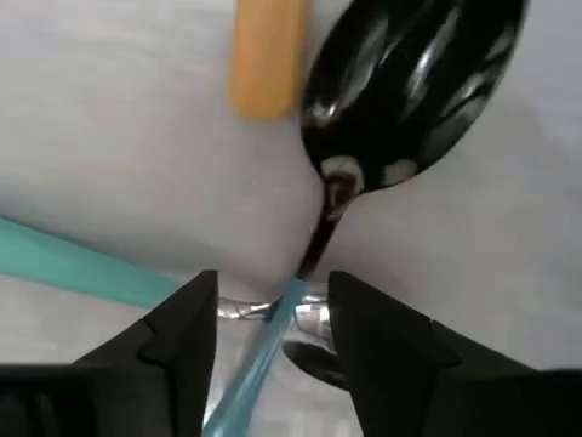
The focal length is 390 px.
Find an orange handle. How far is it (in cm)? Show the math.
Position in the image: (268, 49)
Edges: (234, 55), (302, 61)
Span in the image = √((302 − 234)² + (61 − 55)²) = 68 px
Actual span ≈ 1.8 cm
Depth = focal length × actual span ÷ span in the image = 390 × 1.8 ÷ 68 = 10.3 cm
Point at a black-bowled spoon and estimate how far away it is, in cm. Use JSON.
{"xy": [415, 73], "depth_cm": 8.9}
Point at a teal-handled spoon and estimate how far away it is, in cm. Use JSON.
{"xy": [4, 248], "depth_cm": 13.3}
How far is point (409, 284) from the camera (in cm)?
12.7
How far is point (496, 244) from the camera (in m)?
0.12
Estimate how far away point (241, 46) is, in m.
0.10
